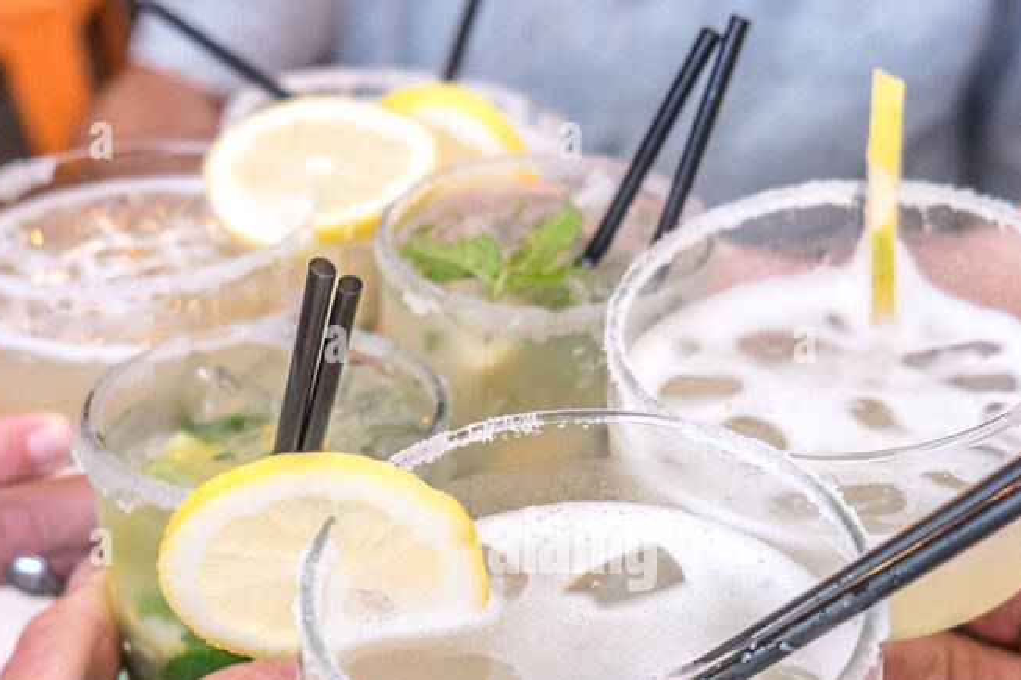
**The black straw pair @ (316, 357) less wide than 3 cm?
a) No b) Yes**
b)

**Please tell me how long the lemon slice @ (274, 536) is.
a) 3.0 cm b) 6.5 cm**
b)

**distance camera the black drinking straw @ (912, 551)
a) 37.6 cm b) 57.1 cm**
a)

